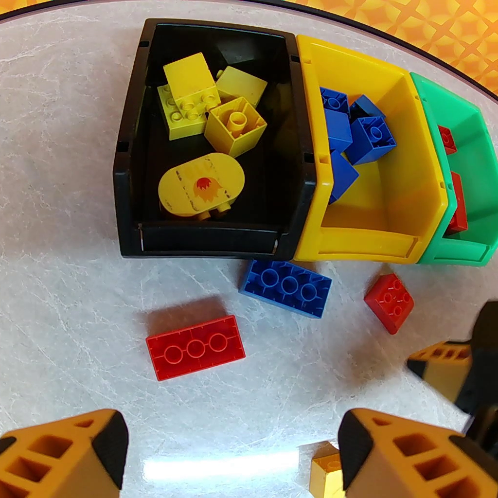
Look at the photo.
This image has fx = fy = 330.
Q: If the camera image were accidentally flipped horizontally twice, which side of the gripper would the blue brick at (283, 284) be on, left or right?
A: right
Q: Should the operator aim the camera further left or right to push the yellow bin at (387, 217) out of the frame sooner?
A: left
